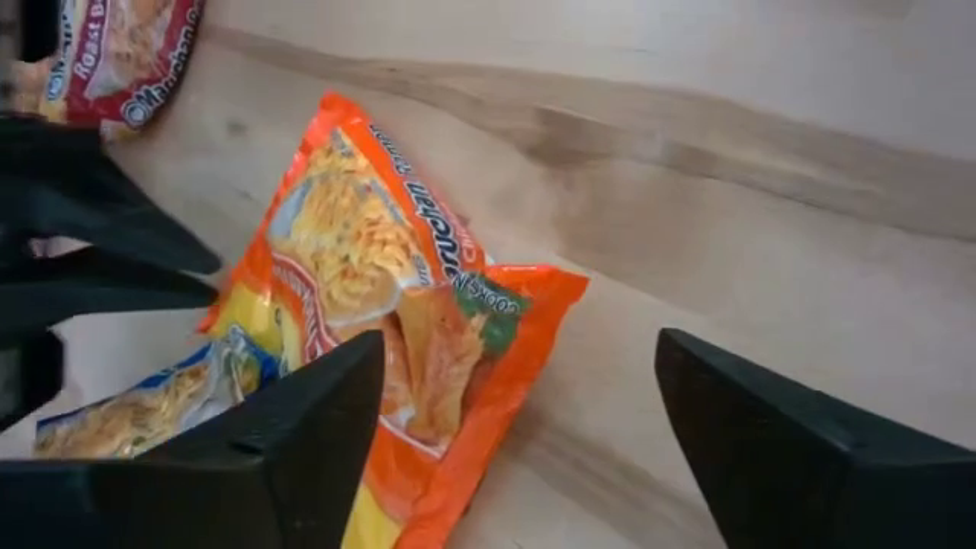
The displacement from the fingertips to the orange chicken ramen packet at (363, 260) in the end-effector frame is 4.8 centimetres to the left, 0.7 centimetres up and 4.8 centimetres forward.
